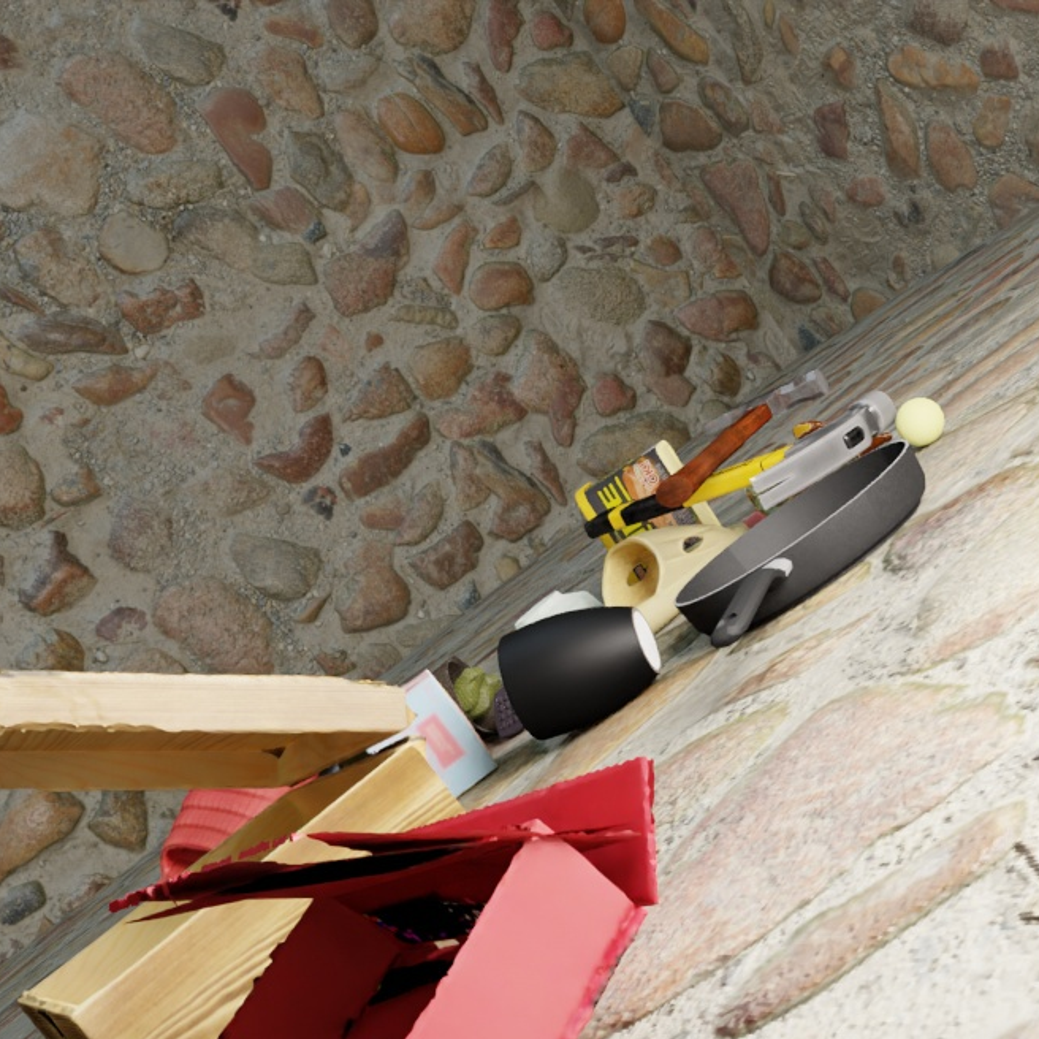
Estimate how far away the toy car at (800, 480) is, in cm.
130.3
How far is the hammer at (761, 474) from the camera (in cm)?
127.9
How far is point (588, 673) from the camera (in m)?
1.026
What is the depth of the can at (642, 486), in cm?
147.9
